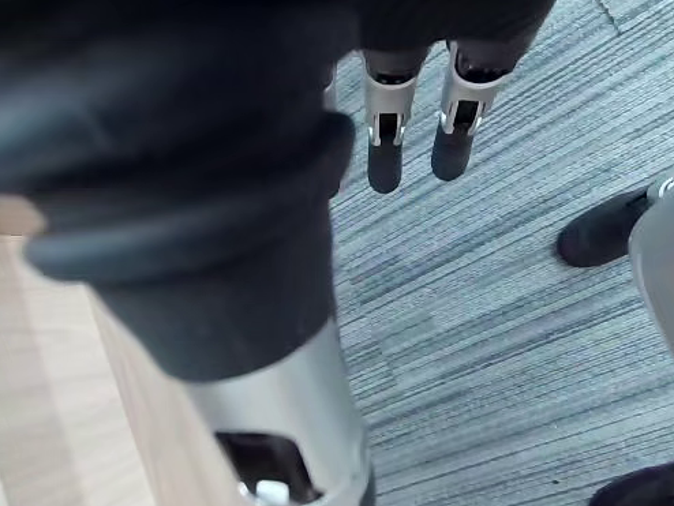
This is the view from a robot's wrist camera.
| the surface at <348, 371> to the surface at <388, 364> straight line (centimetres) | 6.7 |
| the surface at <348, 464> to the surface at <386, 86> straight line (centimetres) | 12.1 |
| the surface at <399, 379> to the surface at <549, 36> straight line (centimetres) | 51.4 |
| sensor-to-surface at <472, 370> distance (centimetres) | 57.2 |
